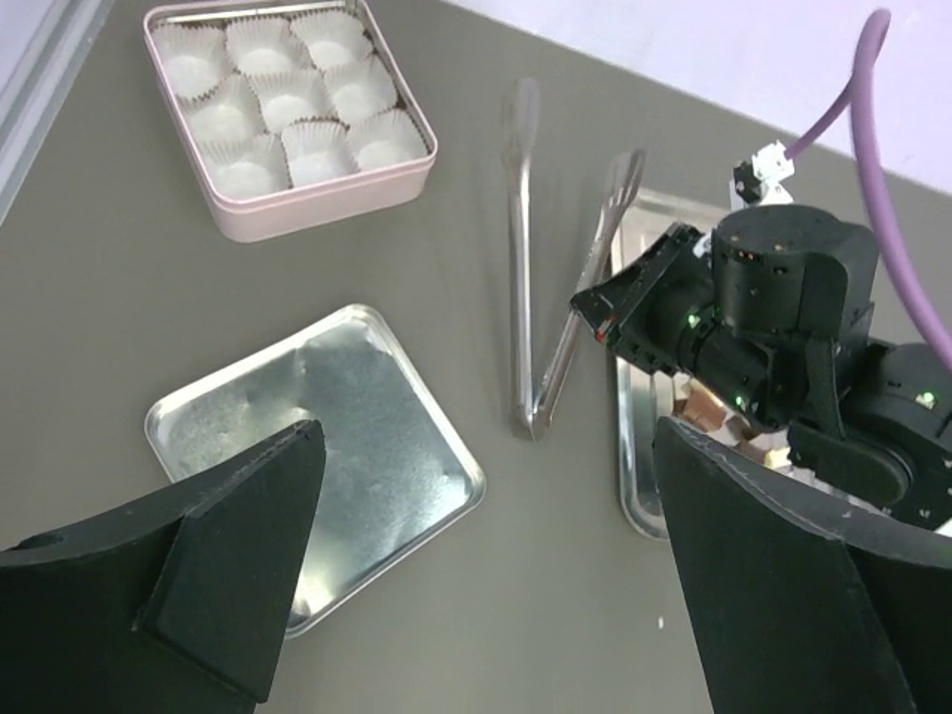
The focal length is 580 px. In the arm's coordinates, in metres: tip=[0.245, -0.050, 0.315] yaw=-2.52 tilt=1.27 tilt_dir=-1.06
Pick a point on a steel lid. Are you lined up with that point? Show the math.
Steel lid: pixel (372, 457)
Where the gripper would land if lowered straight down: (357, 531)
Error right in the picture ≈ 0.007 m
Error up in the picture ≈ 0.054 m
Picture right, in the arm's axes = (cos(yaw), sin(yaw)) = (cos(-2.52), sin(-2.52)) = (-0.813, -0.582)
Picture up, in the arm's axes = (-sin(yaw), cos(yaw)) = (0.582, -0.813)
Move = error right * picture right + error up * picture up = 0.007 * (-0.813, -0.582) + 0.054 * (0.582, -0.813) = (0.026, -0.048) m
New position = tip + move = (0.245, -0.050) + (0.026, -0.048) = (0.271, -0.098) m
Length of the move = sqrt(0.026^2 + (-0.048)^2) = 0.055 m
Lined up (within 0.02 m)? 0.055 >= 0.02, so no
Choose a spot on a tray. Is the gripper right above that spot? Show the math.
Tray: pixel (637, 491)
Where the gripper would land if lowered straight down: (357, 531)
Error right in the picture ≈ 0.232 m
Error up in the picture ≈ 0.038 m
Picture right, in the arm's axes = (cos(yaw), sin(yaw)) = (cos(-2.52), sin(-2.52)) = (-0.813, -0.582)
Picture up, in the arm's axes = (-sin(yaw), cos(yaw)) = (0.582, -0.813)
Move = error right * picture right + error up * picture up = 0.232 * (-0.813, -0.582) + 0.038 * (0.582, -0.813) = (-0.167, -0.166) m
New position = tip + move = (0.245, -0.050) + (-0.167, -0.166) = (0.078, -0.216) m
Length of the move = sqrt((-0.167)^2 + (-0.166)^2) = 0.235 m
Lined up (within 0.02 m)? 0.235 >= 0.02, so no
